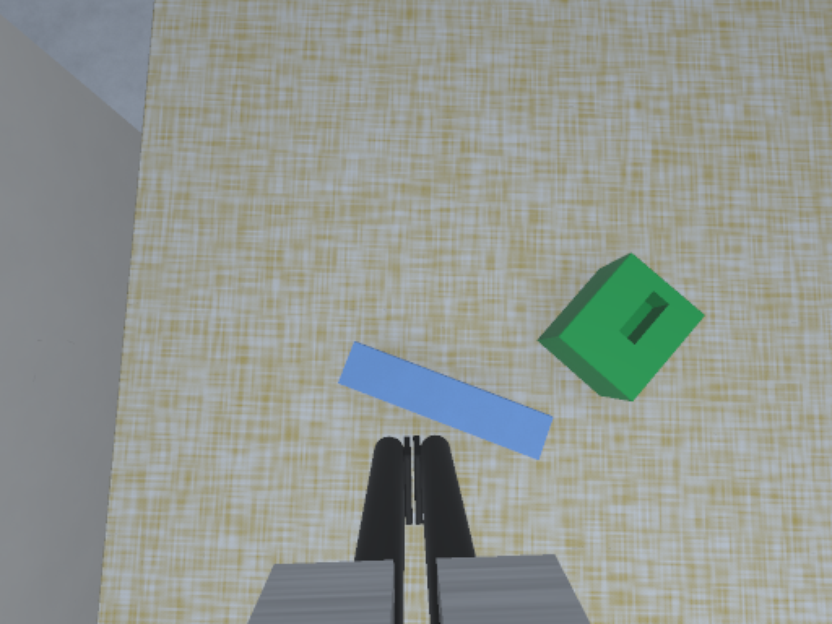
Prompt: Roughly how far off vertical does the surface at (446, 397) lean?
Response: 90°

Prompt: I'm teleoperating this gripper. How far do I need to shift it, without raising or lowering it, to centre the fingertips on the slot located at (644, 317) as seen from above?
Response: 15.1 cm

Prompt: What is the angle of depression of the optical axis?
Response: 84°

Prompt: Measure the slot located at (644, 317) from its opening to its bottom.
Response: 2.0 cm

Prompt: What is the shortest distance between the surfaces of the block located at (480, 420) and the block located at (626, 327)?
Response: 4.3 cm

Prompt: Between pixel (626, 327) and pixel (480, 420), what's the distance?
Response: 13.3 cm

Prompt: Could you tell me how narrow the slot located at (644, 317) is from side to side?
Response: 1.2 cm

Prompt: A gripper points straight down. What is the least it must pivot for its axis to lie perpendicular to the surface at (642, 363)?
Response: 0°

